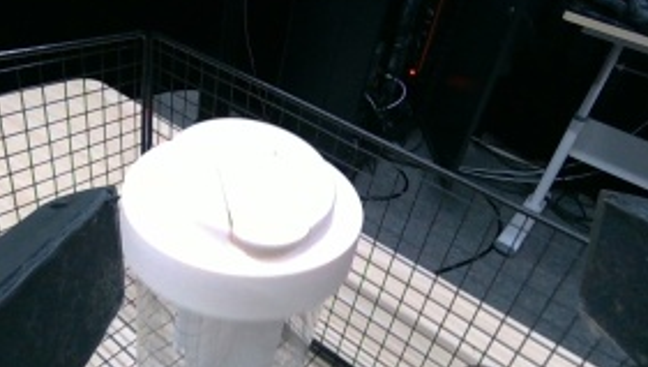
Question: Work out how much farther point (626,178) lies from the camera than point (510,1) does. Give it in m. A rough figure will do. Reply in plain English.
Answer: Taking point (510,1) as the reference, point (626,178) is farther away by 0.3m.

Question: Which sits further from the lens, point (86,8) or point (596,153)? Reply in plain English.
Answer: Of point (596,153) and point (86,8), the more distant from the viewpoint is point (596,153).

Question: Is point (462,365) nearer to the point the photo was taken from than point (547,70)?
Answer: Yes.

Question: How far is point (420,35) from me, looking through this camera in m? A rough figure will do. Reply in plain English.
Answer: The distance from the camera to point (420,35) is 1.7m.

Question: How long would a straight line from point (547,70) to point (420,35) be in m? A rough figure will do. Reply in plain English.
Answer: The distance from point (547,70) to point (420,35) is 0.4m.

